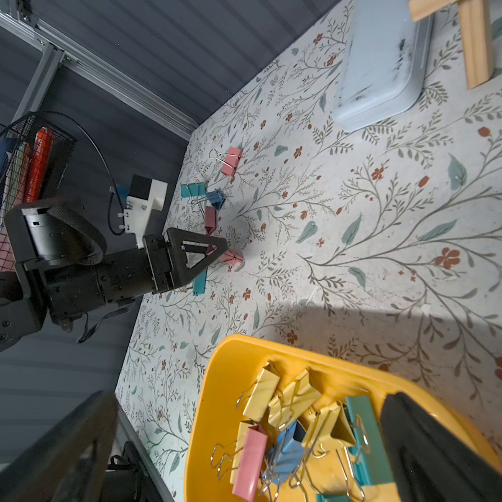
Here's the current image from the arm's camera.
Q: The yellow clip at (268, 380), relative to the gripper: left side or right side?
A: Confirmed: right.
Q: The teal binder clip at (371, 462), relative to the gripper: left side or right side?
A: Confirmed: right.
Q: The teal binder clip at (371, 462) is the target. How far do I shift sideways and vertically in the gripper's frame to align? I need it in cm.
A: Shift 8.2 centimetres to the right and 12.3 centimetres down.
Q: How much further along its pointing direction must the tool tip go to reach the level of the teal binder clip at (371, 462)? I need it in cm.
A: Roughly 4.9 centimetres.
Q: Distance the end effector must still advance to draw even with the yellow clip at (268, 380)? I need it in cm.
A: Estimated 13.9 centimetres.
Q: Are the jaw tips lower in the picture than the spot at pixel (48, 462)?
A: No.
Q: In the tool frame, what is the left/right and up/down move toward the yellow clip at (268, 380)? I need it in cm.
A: Aligning the claw with the yellow clip at (268, 380) in gripper coordinates takes 1.6 centimetres to the right and 15.8 centimetres down.
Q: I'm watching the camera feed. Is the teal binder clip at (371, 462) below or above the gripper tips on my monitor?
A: The teal binder clip at (371, 462) appears below the gripper tips in the photo.
